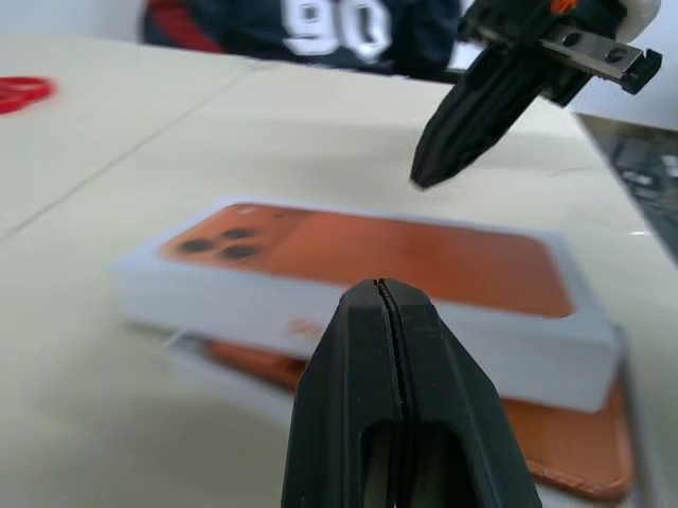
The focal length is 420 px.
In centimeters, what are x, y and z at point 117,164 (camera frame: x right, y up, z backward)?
(-16.7, 6.9, -31.2)

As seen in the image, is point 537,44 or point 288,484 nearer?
point 288,484

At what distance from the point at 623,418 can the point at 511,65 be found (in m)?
0.150

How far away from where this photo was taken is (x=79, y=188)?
28.2cm

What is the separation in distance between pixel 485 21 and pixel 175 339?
7.48 inches

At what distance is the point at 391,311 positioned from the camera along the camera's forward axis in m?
0.075

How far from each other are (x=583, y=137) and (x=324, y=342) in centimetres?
46.2

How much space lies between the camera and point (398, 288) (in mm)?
85

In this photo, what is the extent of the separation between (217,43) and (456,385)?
2.992 feet

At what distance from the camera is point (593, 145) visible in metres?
0.417

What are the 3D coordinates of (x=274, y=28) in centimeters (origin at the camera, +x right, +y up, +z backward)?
(-12.2, 43.4, -79.0)

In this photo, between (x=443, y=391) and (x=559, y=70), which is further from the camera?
(x=559, y=70)

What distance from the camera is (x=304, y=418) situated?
6.2 centimetres

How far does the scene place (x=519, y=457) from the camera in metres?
0.056

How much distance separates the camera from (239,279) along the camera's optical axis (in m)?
0.150

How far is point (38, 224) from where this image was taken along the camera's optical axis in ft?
0.810
